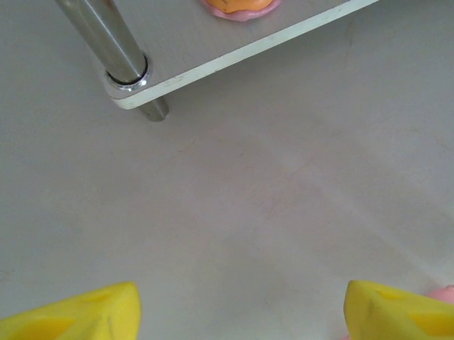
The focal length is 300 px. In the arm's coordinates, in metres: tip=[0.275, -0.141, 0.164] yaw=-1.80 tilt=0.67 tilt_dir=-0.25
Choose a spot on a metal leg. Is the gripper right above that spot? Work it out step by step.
Metal leg: at (107, 38)
Spot straight below the gripper: (239, 270)
Error right in the picture: about -0.068 m
Error up in the picture: about 0.123 m
Picture right, in the arm's axes = (cos(yaw), sin(yaw)) = (cos(-1.80), sin(-1.80)) = (-0.227, -0.974)
Picture up, in the arm's axes = (-sin(yaw), cos(yaw)) = (0.974, -0.227)
Move = error right * picture right + error up * picture up = -0.068 * (-0.227, -0.974) + 0.123 * (0.974, -0.227) = (0.135, 0.038) m
Target = tip + move = (0.275, -0.141) + (0.135, 0.038) = (0.410, -0.103) m
Distance to move = sqrt(0.135^2 + 0.038^2) = 0.140 m
Lined up (within 0.02 m)? 0.140 >= 0.02, so no
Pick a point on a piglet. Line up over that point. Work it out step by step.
Piglet: at (452, 295)
Spot straight below the gripper: (239, 270)
Error right in the picture: about 0.156 m
Error up in the picture: about -0.020 m
Picture right, in the arm's axes = (cos(yaw), sin(yaw)) = (cos(-1.80), sin(-1.80)) = (-0.227, -0.974)
Picture up, in the arm's axes = (-sin(yaw), cos(yaw)) = (0.974, -0.227)
Move = error right * picture right + error up * picture up = 0.156 * (-0.227, -0.974) + (-0.020) * (0.974, -0.227) = (-0.055, -0.147) m
Target = tip + move = (0.275, -0.141) + (-0.055, -0.147) = (0.220, -0.288) m
Distance to move = sqrt((-0.055)^2 + (-0.147)^2) = 0.157 m
Lined up before the move (within 0.02 m)? 0.157 >= 0.02, so no
